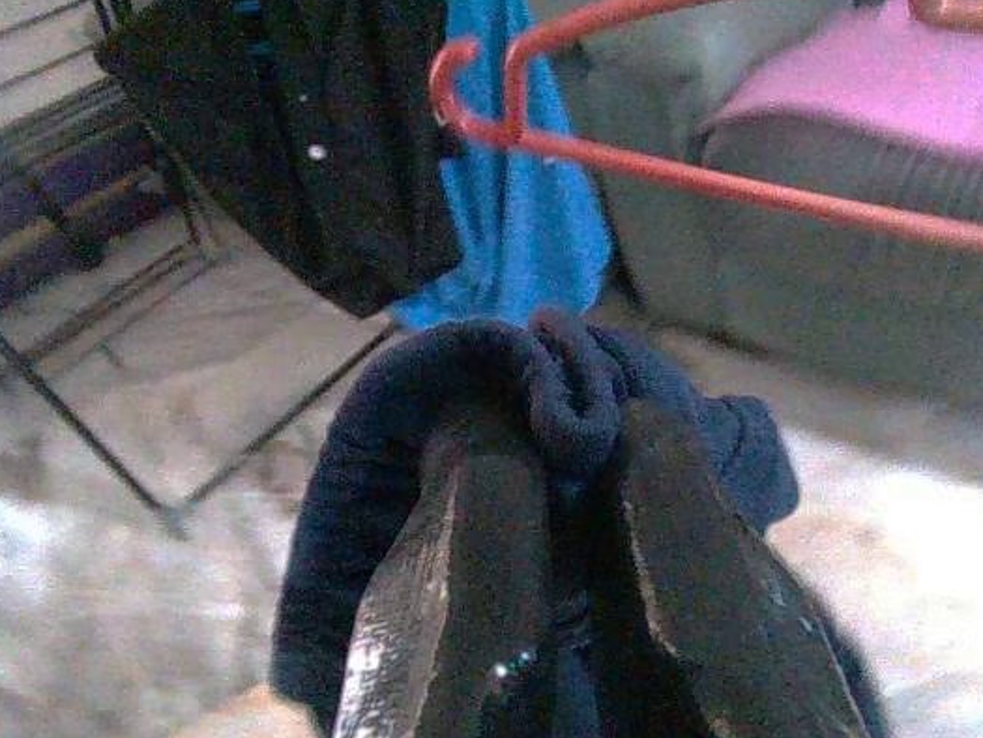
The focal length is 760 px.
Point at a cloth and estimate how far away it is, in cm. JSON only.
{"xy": [317, 145], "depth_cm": 80.5}
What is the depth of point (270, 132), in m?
0.796
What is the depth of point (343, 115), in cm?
80.0
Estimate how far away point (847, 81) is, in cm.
90.7
